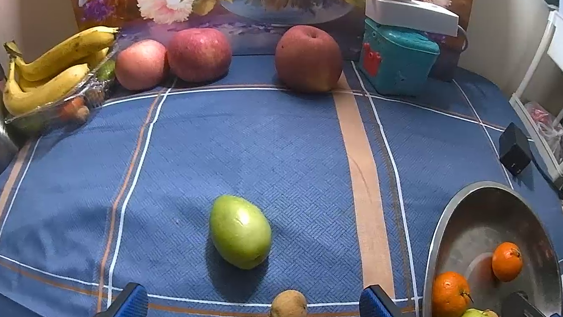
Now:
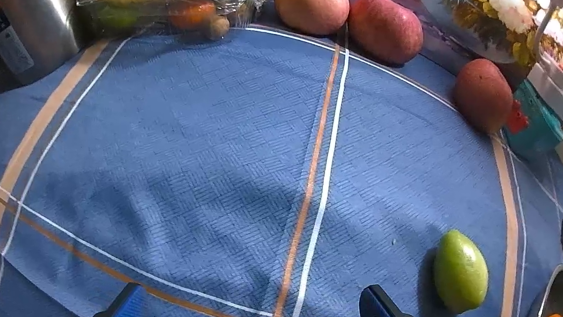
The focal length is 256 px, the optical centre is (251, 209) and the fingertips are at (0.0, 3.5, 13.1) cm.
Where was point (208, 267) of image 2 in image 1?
[69, 262]
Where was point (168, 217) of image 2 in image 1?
[54, 240]
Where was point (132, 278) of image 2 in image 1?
[40, 276]
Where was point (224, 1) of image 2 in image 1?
[78, 96]
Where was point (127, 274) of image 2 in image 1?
[39, 275]
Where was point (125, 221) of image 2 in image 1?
[37, 247]
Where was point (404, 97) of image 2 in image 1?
[209, 105]
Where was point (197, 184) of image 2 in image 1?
[65, 218]
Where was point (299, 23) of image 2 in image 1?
[132, 87]
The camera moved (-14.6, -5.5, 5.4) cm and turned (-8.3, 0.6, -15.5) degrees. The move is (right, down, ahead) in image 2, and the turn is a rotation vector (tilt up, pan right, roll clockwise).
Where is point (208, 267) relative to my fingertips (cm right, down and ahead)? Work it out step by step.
In image 1: (69, 262)
Lens distortion: too large to triangulate
Depth by eye ≈ 13.0 cm
Right of the camera = (x - centre x) * depth / focal length = (208 - 251) * 13.0 / 256 = -2.2 cm
Down from the camera = (y - centre y) * depth / focal length = (267 - 209) * 13.0 / 256 = 2.9 cm
From the fingertips = (right, down, depth) - fingertips = (-2.2, 2.9, 13.0) - (0.0, 3.5, 13.1) = (-2.2, -0.6, -0.1) cm
Between the fingers? maybe
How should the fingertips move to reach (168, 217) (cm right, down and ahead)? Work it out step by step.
In image 1: (54, 240)
Lens distortion: too large to triangulate
Depth by eye ≈ 13.7 cm
Right of the camera ≈ -4.6 cm
Down from the camera ≈ 0.4 cm
From the fingertips = (right, down, depth) - fingertips = (-4.6, 0.4, 13.7) - (0.0, 3.5, 13.1) = (-4.6, -3.1, 0.6) cm
Between the fingers? no
